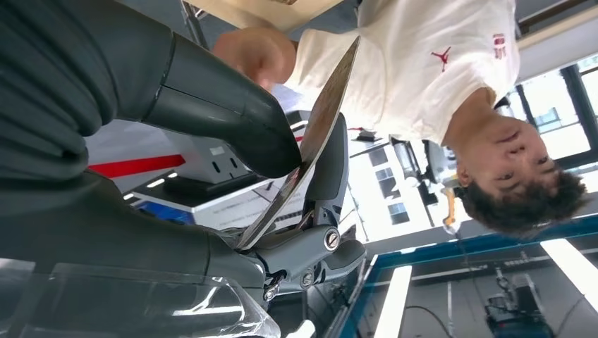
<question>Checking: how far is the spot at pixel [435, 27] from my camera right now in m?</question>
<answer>0.667 m.</answer>
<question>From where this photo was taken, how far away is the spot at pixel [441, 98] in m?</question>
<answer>0.721 m.</answer>
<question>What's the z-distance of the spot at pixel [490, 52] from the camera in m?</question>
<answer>0.708 m.</answer>
